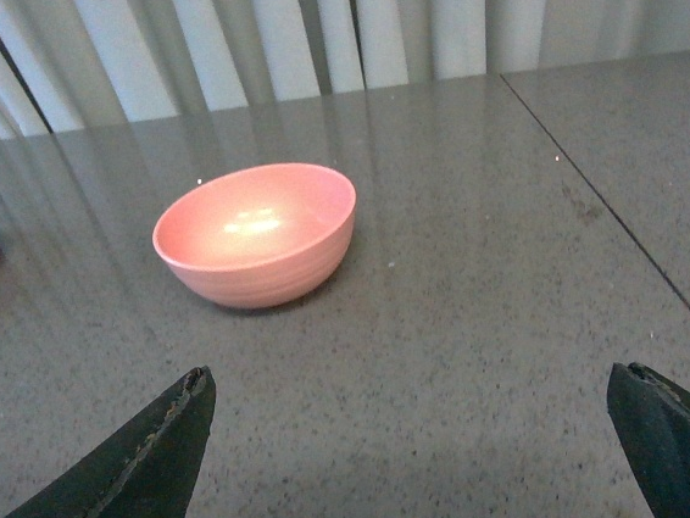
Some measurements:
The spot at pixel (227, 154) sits 55.5 centimeters from the camera.
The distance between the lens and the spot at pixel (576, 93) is 55.5 centimeters.
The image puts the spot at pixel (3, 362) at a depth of 31.1 centimeters.
